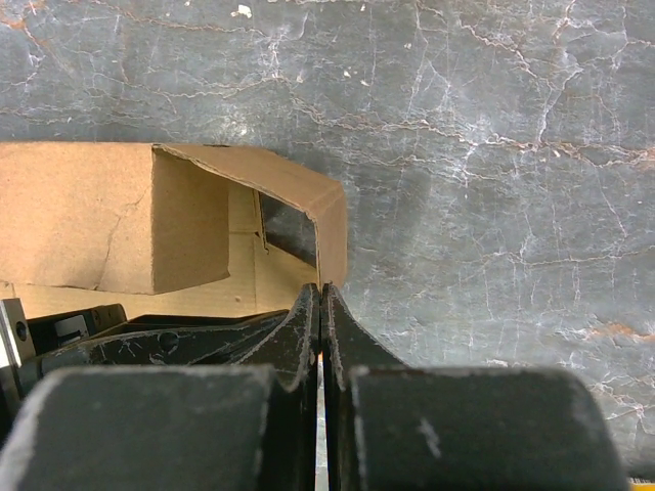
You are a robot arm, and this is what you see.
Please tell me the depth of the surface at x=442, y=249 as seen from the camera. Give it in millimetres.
230 mm

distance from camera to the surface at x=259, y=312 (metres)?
0.247 m

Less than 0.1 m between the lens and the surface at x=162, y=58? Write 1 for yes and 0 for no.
0

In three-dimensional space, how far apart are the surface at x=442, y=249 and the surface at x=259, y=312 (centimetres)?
11.6 cm

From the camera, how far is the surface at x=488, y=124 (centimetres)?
21.2 cm

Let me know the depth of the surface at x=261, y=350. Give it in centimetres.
8.9 cm

